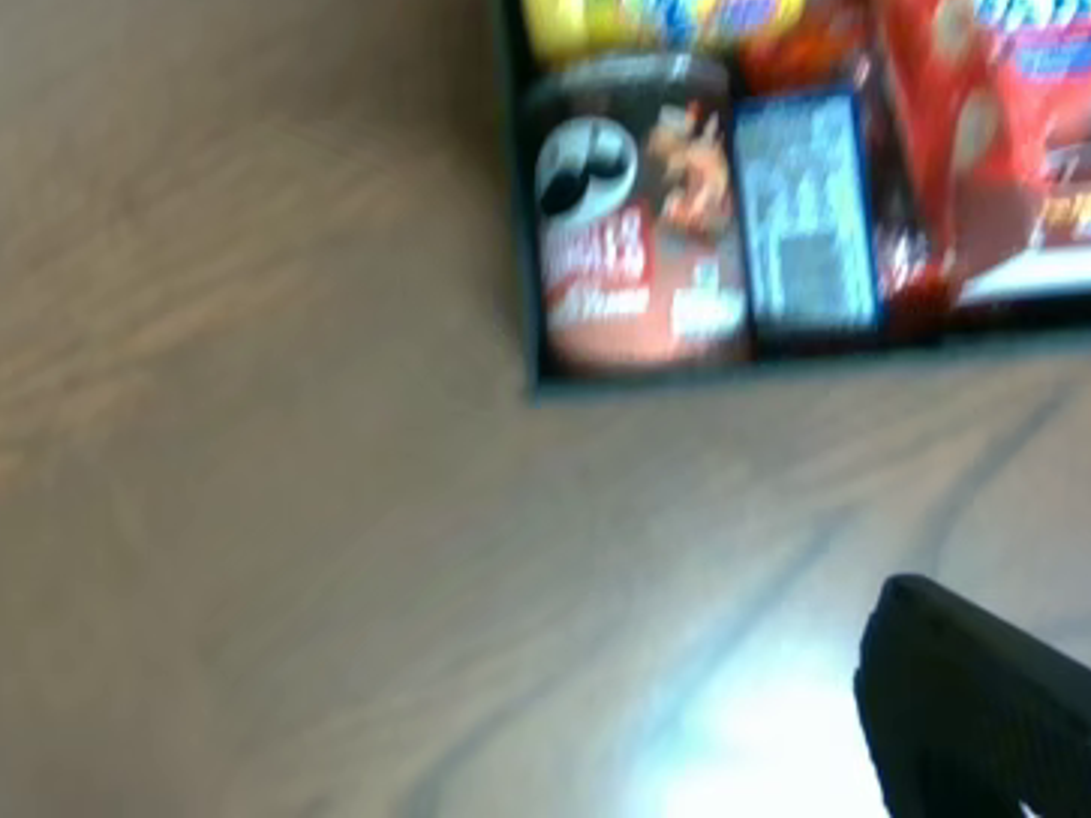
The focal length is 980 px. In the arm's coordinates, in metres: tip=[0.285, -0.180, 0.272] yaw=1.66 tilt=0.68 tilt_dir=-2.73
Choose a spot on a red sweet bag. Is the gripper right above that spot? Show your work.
Red sweet bag: pixel (1080, 199)
Going straight down, the gripper lands at: (584, 503)
Offset right in the image ≈ 0.132 m
Offset up in the image ≈ 0.082 m
Image right, in the arm's axes = (cos(yaw), sin(yaw)) = (cos(1.66), sin(1.66)) = (-0.089, 0.996)
Image up, in the arm's axes = (-sin(yaw), cos(yaw)) = (-0.996, -0.089)
Move = offset right × image right + offset up × image up = 0.132 × (-0.089, 0.996) + 0.082 × (-0.996, -0.089) = (-0.093, 0.124) m
Goal = tip + move = (0.285, -0.180) + (-0.093, 0.124) = (0.192, -0.056) m
Distance to move = √((-0.093)² + 0.124²) = 0.155 m
Lined up (within 0.02 m)? 0.155 ≥ 0.02, so no
